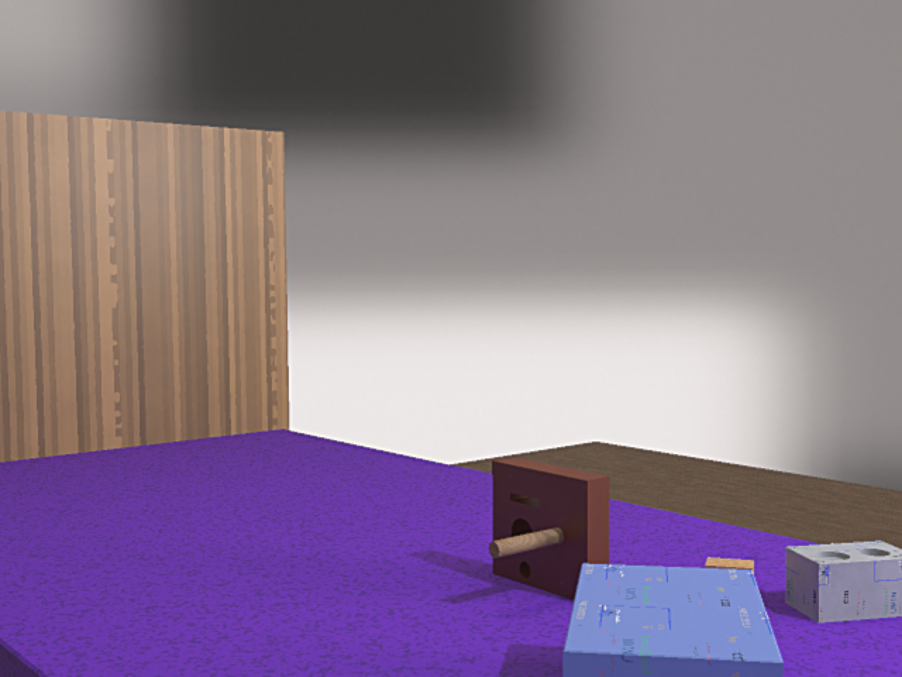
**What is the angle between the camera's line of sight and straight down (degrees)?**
86°.

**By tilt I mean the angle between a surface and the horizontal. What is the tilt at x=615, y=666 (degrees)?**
90°.

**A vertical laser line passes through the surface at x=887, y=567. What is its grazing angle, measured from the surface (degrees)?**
1°.

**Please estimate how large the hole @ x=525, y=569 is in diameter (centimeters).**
1.3 centimetres.

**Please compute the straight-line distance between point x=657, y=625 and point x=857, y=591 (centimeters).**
27.1 centimetres.

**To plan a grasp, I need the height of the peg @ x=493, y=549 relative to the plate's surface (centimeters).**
6.5 centimetres.

